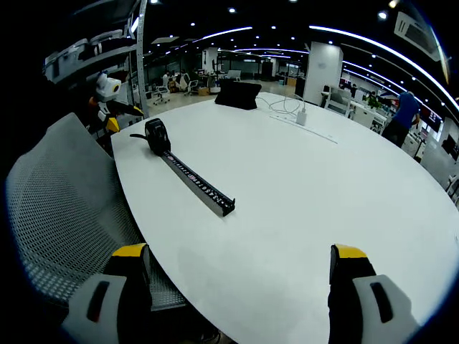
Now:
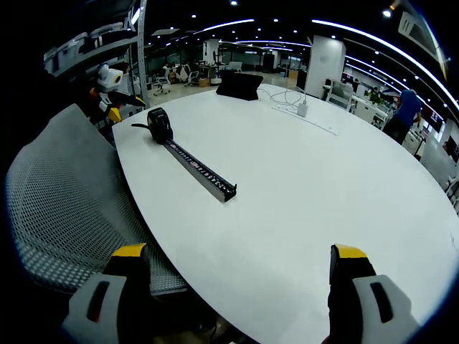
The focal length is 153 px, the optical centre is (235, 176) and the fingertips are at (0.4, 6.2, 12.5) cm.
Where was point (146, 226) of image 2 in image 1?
[144, 239]
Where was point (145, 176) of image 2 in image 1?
[142, 188]
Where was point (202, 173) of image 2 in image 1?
[200, 187]
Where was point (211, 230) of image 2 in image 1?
[209, 245]
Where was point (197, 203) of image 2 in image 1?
[195, 217]
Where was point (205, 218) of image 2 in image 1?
[203, 233]
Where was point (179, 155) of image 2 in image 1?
[177, 168]
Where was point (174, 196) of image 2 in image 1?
[171, 210]
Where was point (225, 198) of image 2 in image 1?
[223, 212]
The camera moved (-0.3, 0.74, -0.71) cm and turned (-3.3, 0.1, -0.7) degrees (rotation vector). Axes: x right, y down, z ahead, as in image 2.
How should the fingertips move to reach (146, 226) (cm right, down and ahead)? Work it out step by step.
Same point in image 1: (144, 239)
Lens distortion: too large to triangulate
Depth ≈ 20.3 cm
Right of the camera ≈ -14.1 cm
Down from the camera ≈ 7.9 cm
From the fingertips = (right, down, depth) − fingertips = (-14.1, 7.9, 20.3) − (0.4, 6.2, 12.5) = (-14.5, 1.7, 7.8) cm
If I closed now, would that point be between the fingertips? no
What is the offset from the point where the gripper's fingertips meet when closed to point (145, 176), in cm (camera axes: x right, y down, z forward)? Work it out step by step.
Same point in image 1: (142, 188)
Lens distortion: too large to triangulate
Depth ≈ 27.3 cm
Right of the camera ≈ -18.5 cm
Down from the camera ≈ 0.1 cm
From the fingertips = (right, down, depth) − fingertips = (-18.5, 0.1, 27.3) − (0.4, 6.2, 12.5) = (-18.9, -6.1, 14.8) cm
If I closed now, would that point be between the fingertips? no
